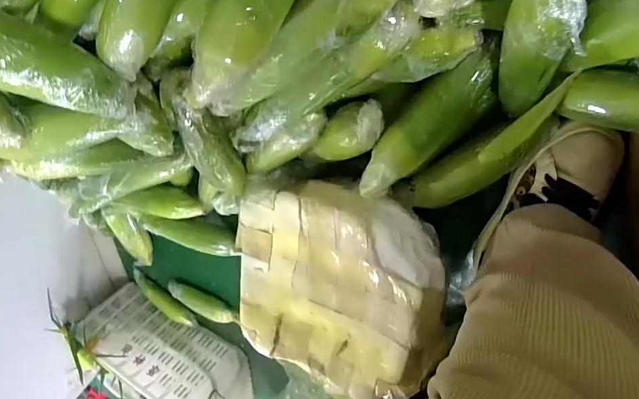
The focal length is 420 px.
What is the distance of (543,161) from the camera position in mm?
407

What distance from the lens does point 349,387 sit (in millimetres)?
544

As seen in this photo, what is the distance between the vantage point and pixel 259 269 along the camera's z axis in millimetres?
597

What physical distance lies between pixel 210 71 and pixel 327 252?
30.5 cm

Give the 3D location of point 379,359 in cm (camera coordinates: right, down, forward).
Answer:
(7.9, 20.7, 51.2)

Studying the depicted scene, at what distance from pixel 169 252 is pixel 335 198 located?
74.5 centimetres

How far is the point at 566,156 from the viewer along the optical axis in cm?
38.4

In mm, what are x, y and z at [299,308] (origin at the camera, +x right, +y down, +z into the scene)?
(-28, 154, 581)

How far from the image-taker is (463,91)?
0.381 m

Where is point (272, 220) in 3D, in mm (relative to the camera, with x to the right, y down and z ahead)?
(-63, 28, 561)

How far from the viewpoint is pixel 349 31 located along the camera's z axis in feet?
0.915

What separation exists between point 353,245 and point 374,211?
55mm

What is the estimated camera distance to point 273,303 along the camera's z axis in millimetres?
601

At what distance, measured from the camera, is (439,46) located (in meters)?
0.348

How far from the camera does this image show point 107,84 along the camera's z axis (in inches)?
11.79

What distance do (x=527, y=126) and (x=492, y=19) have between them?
0.355 feet
